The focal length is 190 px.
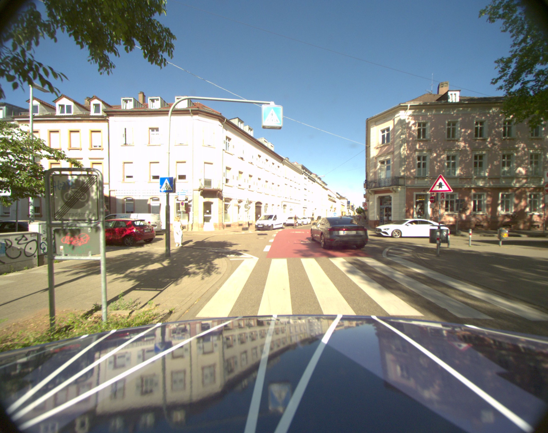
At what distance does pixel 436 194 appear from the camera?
26.0ft

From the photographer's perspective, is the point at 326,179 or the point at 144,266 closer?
the point at 144,266

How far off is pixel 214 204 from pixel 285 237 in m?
9.29

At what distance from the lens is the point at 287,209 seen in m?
39.3

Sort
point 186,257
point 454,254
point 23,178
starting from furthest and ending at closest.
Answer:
1. point 454,254
2. point 186,257
3. point 23,178

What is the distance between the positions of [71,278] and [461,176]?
27.4 meters

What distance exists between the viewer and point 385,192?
2004cm

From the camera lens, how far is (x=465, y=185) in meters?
18.5

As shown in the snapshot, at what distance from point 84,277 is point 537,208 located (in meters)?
33.2

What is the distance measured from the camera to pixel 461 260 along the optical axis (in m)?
7.42

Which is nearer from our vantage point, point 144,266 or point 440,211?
point 144,266

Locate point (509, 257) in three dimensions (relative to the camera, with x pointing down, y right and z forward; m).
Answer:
(1.63, 9.77, 8.02)

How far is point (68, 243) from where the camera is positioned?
645 cm

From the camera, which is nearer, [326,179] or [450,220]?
[450,220]

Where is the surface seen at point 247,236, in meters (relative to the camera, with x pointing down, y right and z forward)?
(1.45, -2.29, 16.00)

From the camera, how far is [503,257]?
8.13 metres

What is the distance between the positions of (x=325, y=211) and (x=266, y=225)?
5939cm

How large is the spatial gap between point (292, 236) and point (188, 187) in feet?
38.6

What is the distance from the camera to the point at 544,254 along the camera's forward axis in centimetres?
876

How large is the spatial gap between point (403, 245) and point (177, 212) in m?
20.1

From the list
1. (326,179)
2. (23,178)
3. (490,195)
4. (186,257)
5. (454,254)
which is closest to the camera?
(23,178)

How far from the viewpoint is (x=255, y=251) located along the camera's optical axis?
9.17 metres

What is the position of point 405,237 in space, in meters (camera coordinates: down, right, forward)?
(1.33, 9.20, 13.57)
